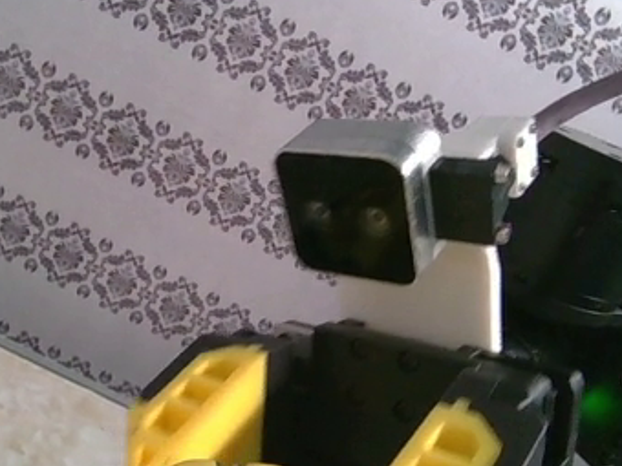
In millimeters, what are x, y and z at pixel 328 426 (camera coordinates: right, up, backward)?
(5, -61, -229)

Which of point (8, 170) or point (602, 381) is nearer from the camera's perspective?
point (602, 381)

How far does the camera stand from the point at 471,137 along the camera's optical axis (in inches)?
7.92

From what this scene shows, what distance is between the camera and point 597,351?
0.292m

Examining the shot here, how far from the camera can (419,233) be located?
20.0cm

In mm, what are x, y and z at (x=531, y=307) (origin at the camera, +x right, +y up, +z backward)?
(77, -27, -264)

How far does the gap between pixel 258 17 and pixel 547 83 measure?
0.267 metres

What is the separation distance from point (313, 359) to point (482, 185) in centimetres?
7.8

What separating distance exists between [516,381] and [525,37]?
0.536m

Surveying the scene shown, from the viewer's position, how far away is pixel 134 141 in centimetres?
67.1

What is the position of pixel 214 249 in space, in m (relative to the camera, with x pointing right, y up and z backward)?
(-0.096, -0.016, -0.707)

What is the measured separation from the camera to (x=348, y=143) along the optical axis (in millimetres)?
201

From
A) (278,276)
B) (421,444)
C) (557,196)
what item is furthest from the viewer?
(278,276)

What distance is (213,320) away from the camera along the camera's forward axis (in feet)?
2.394

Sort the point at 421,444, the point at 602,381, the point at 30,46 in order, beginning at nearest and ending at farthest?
the point at 421,444
the point at 602,381
the point at 30,46

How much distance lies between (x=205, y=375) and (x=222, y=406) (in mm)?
18

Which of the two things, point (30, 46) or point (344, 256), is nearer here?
point (344, 256)

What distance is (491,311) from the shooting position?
214mm

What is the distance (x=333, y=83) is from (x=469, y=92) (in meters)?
0.123

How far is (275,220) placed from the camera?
702 millimetres

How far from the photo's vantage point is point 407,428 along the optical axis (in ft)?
0.697

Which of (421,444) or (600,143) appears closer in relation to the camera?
(421,444)

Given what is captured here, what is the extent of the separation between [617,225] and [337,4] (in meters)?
0.447
